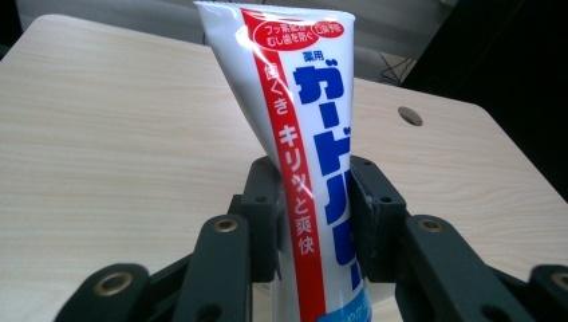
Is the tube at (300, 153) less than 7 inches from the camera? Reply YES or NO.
YES
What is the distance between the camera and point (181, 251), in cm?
24 centimeters
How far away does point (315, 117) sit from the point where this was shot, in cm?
9 centimeters
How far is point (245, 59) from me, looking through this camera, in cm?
8 centimeters
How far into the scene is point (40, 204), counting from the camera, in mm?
223 millimeters
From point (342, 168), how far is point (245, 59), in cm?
4 centimeters
